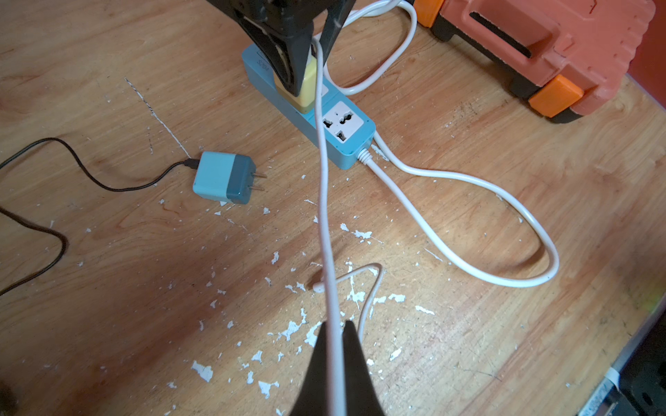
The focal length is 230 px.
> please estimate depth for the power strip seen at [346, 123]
The camera is 23.4 centimeters from the power strip seen at [346, 123].
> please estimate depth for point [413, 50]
The camera is 30.8 centimeters from point [413, 50].
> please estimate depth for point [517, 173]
The camera is 27.3 centimeters from point [517, 173].
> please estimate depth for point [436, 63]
The camera is 30.7 centimeters from point [436, 63].
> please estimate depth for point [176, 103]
The camera is 25.8 centimeters from point [176, 103].
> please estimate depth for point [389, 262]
The camera is 23.3 centimeters from point [389, 262].
